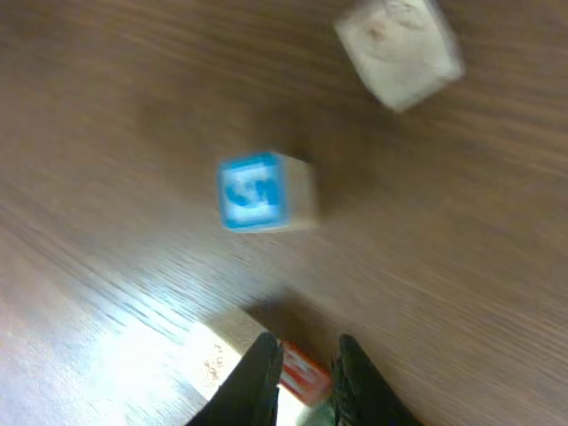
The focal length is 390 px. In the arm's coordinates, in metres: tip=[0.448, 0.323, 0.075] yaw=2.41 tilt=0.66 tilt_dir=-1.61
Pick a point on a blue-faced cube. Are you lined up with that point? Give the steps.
Blue-faced cube: at (266, 188)
Spot straight below the gripper: (386, 303)
Gap right in the picture ≈ -0.042 m
Gap up in the picture ≈ 0.048 m
Picture right, in the arm's axes = (cos(yaw), sin(yaw)) = (cos(2.41), sin(2.41)) = (-0.744, 0.668)
Picture up, in the arm's axes = (-sin(yaw), cos(yaw)) = (-0.668, -0.744)
Move = gap right × picture right + gap up × picture up = -0.042 × (-0.744, 0.668) + 0.048 × (-0.668, -0.744) = (-0.001, -0.064) m
Goal = tip + move = (0.448, 0.323) + (-0.001, -0.064) = (0.447, 0.259) m
Distance to move = √((-0.001)² + (-0.064)²) = 0.064 m
Lined up (within 0.02 m)? 0.064 ≥ 0.02, so no
